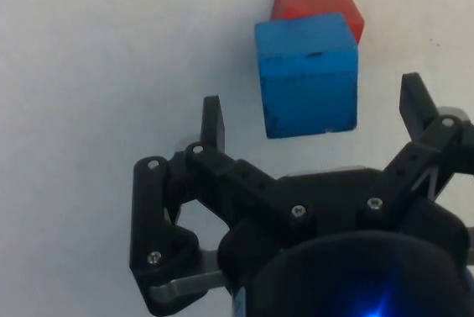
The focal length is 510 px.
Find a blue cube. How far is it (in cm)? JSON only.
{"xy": [308, 74], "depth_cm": 24.8}
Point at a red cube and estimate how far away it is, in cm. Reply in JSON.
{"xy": [316, 7], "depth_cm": 29.5}
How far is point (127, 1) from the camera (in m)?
0.329
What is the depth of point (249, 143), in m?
0.393
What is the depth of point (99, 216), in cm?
43.1
